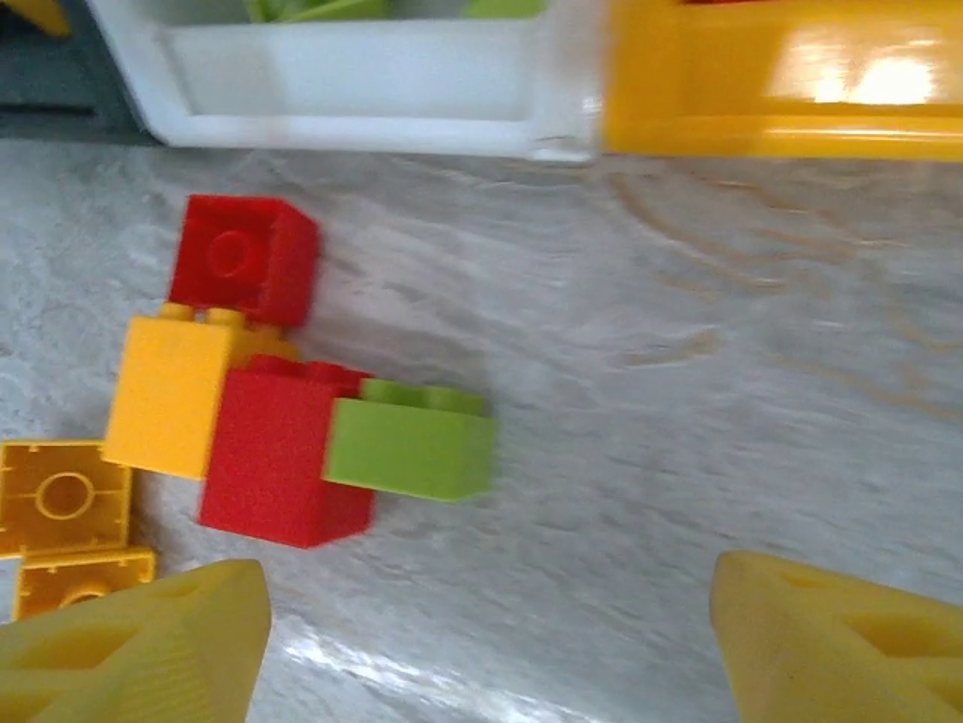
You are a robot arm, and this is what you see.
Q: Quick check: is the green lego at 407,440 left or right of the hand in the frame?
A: Left.
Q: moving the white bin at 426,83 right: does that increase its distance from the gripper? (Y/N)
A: N.
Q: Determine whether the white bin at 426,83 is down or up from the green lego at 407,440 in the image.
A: Up.
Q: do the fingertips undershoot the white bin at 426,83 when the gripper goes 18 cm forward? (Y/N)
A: N.
